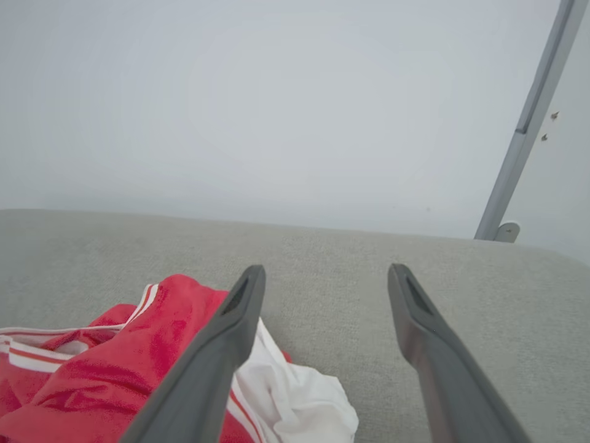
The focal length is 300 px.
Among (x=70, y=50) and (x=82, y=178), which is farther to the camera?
(x=82, y=178)

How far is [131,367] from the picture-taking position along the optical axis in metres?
0.185

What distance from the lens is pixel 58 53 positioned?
0.542m

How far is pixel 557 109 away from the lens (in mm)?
489

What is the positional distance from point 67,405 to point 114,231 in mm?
354

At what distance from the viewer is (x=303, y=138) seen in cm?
54.6

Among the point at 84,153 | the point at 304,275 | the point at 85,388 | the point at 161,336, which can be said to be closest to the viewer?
the point at 85,388

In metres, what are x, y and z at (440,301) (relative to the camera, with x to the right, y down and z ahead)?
(0.162, 0.089, 0.320)

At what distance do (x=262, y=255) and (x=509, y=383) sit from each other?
11.92 inches

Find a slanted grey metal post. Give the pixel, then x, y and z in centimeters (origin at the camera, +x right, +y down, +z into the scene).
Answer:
[532, 116], at (41.0, -18.3, 49.6)

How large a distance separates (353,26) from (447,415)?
50.3cm

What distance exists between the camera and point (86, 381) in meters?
0.181

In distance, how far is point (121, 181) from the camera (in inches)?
26.23

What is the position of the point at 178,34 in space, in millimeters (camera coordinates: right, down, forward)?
(-176, -284, 494)

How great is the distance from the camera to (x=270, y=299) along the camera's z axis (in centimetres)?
33.7

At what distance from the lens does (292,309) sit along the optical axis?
322 mm

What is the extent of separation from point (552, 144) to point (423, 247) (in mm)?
361

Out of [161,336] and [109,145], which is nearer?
[161,336]
